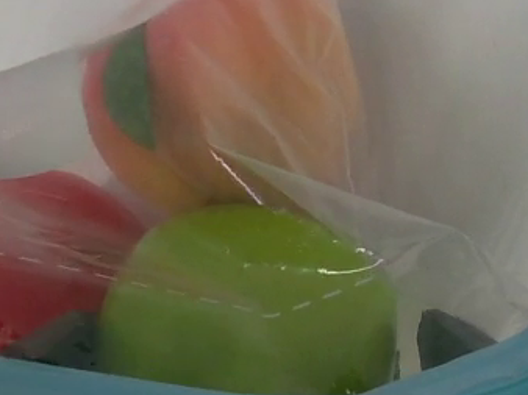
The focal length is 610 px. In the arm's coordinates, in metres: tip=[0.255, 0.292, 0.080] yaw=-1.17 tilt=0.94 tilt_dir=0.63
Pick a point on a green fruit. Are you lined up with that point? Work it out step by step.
Green fruit: pixel (247, 313)
Going straight down, the gripper lands at: (256, 322)
Gap right in the image ~ 0.005 m
Gap up in the image ~ 0.004 m
Image right, in the arm's axes = (cos(yaw), sin(yaw)) = (cos(-1.17), sin(-1.17)) = (0.390, -0.921)
Image up, in the arm's axes = (-sin(yaw), cos(yaw)) = (0.921, 0.390)
Move = gap right * image right + gap up * image up = 0.005 * (0.390, -0.921) + 0.004 * (0.921, 0.390) = (0.006, -0.003) m
Target = tip + move = (0.255, 0.292) + (0.006, -0.003) = (0.261, 0.289) m
Length of the move = sqrt(0.006**2 + (-0.003)**2) = 0.007 m
Lined up (within 0.02 m)? 0.007 < 0.02, so yes
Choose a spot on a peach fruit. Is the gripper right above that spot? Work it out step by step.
Peach fruit: pixel (224, 63)
Going straight down, the gripper lands at: (256, 322)
Gap right in the image ~ -0.012 m
Gap up in the image ~ 0.067 m
Image right, in the arm's axes = (cos(yaw), sin(yaw)) = (cos(-1.17), sin(-1.17)) = (0.390, -0.921)
Image up, in the arm's axes = (-sin(yaw), cos(yaw)) = (0.921, 0.390)
Move = gap right * image right + gap up * image up = -0.012 * (0.390, -0.921) + 0.067 * (0.921, 0.390) = (0.057, 0.037) m
Target = tip + move = (0.255, 0.292) + (0.057, 0.037) = (0.312, 0.329) m
Length of the move = sqrt(0.057**2 + 0.037**2) = 0.068 m
Lined up (within 0.02 m)? 0.068 >= 0.02, so no
